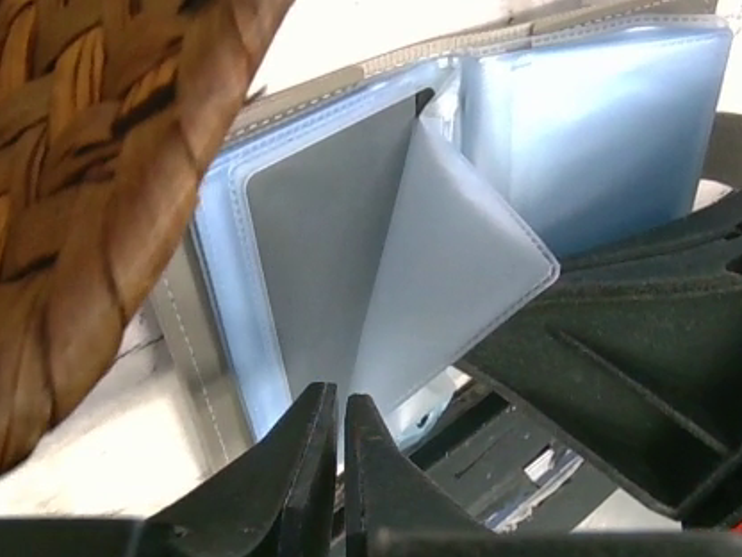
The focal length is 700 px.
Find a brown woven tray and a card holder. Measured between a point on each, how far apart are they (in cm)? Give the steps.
Brown woven tray: at (32, 199), depth: about 5.9 cm
Card holder: at (373, 232), depth: about 16.2 cm
Offset in the image plane: about 3.2 cm
Depth offset = 16.2 - 5.9 = 10.3 cm
Distance = sqrt(offset in the image plane^2 + depth offset^2) = sqrt(3.2^2 + 10.3^2) = 10.8 cm
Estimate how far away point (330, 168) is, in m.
0.15
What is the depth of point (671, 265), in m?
0.15
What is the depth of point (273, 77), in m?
0.14
